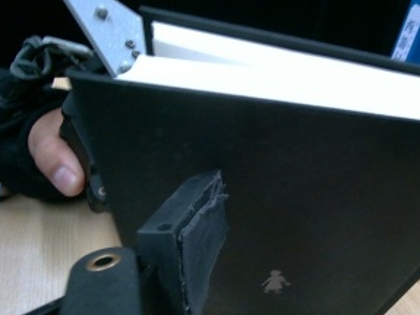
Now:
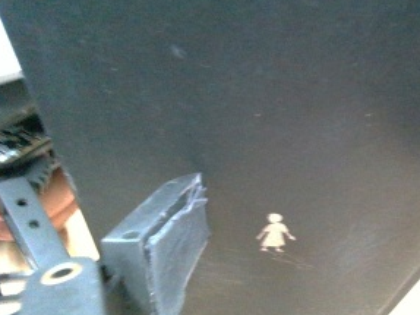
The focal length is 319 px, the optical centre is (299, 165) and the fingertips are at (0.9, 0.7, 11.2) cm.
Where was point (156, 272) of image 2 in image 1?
[187, 263]
